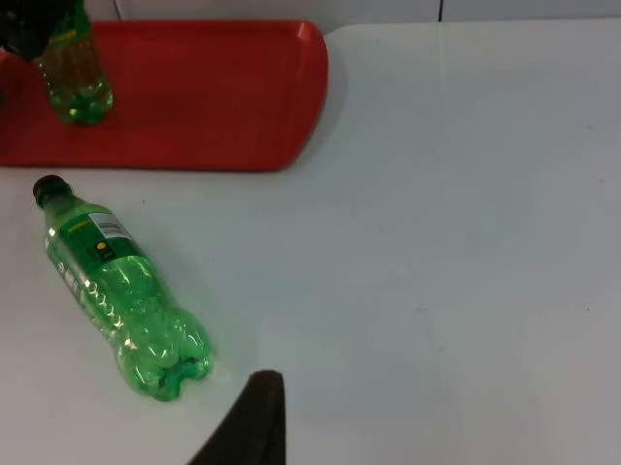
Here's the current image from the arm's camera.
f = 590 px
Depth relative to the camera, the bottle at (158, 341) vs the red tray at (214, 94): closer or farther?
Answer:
closer
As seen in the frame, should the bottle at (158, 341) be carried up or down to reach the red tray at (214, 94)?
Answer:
up
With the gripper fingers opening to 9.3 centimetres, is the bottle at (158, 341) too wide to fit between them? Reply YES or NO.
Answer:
NO
